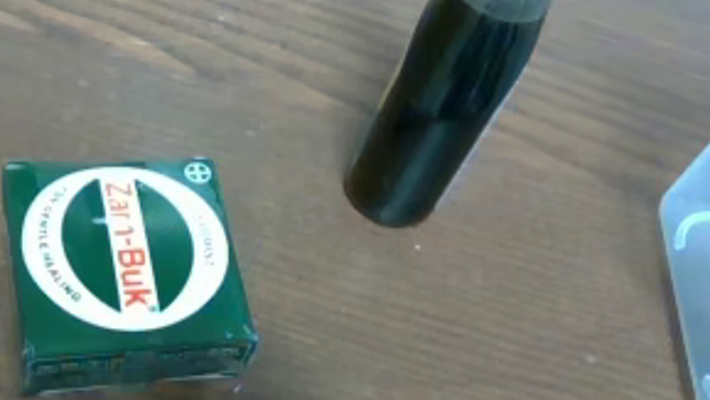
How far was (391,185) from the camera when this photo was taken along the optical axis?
0.882 ft

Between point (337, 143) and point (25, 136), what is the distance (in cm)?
11.2

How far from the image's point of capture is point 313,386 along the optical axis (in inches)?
9.08

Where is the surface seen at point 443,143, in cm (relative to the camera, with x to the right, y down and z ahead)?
(2.5, -1.7, 25.6)

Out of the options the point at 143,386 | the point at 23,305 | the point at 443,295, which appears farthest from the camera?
the point at 443,295

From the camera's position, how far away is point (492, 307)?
27.3cm

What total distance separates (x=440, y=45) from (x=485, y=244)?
0.269 ft

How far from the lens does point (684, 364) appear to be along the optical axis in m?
0.29

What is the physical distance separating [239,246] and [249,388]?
51 mm

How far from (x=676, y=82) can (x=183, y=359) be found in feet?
0.92

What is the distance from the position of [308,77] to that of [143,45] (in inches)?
2.55

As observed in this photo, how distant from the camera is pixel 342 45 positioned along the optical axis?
0.34 meters

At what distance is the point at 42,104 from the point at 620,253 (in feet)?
0.69

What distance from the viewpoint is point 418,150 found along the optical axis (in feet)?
0.85

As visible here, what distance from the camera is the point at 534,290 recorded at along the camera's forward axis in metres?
0.28

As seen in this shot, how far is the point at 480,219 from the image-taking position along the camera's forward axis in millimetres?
299

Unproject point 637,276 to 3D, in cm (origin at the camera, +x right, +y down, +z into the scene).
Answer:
(9.7, 2.8, 30.5)

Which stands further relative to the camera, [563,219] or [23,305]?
[563,219]

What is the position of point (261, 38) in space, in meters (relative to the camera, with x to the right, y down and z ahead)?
(-0.038, -0.065, 0.327)

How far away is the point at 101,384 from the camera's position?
20.3 cm

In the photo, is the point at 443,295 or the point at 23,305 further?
the point at 443,295

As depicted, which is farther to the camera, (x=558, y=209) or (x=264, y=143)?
(x=558, y=209)

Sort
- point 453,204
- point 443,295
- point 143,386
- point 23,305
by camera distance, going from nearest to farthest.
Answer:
point 23,305 < point 143,386 < point 443,295 < point 453,204
